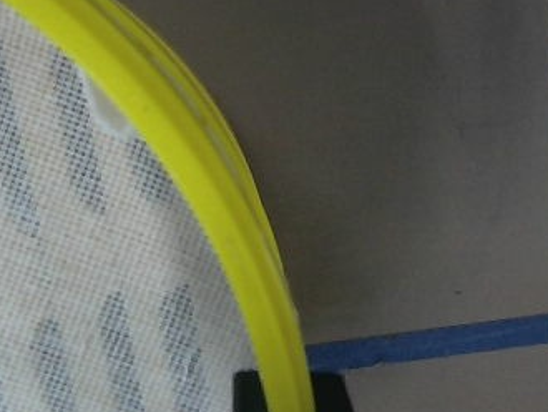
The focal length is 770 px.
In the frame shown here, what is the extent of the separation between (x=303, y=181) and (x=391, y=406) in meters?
0.080

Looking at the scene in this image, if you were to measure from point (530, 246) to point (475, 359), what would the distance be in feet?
0.133

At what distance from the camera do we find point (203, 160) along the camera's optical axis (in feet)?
0.414

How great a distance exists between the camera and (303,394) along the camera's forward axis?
13.5 centimetres

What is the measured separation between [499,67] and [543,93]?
16 mm

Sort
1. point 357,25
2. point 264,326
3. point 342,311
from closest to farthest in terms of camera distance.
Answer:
point 264,326 < point 357,25 < point 342,311

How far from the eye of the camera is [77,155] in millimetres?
188

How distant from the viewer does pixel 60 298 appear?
199 mm

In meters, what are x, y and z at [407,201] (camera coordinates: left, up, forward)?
(-0.042, 0.001, 0.244)

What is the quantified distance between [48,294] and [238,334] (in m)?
0.051

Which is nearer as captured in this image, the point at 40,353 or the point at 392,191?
the point at 40,353

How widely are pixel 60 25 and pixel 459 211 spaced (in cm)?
15.9

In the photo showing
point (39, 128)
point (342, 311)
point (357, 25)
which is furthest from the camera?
point (342, 311)

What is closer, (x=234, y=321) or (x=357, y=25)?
(x=234, y=321)

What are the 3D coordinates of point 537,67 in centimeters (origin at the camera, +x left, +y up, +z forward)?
(-8.0, 4.2, 23.7)

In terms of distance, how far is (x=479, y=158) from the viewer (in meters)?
0.243

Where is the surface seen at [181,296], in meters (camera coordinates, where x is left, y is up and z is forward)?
(0.023, -0.022, 0.193)

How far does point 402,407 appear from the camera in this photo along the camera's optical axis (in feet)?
0.853

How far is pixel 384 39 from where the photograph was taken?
23.3 cm

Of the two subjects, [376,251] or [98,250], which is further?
[376,251]

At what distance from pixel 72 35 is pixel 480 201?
0.528 feet

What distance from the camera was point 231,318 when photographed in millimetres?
191

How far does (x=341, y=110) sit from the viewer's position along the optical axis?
23.7 centimetres
